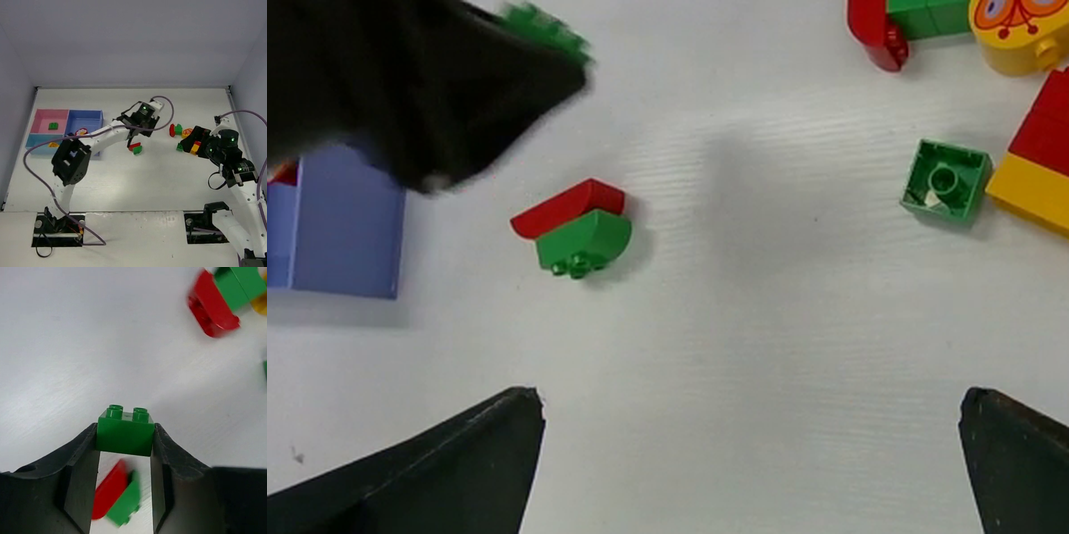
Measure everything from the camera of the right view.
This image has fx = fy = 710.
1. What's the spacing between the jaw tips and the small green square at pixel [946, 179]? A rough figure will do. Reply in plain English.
Straight-line range from the fingertips to the small green square at pixel [946, 179]: 21 centimeters.
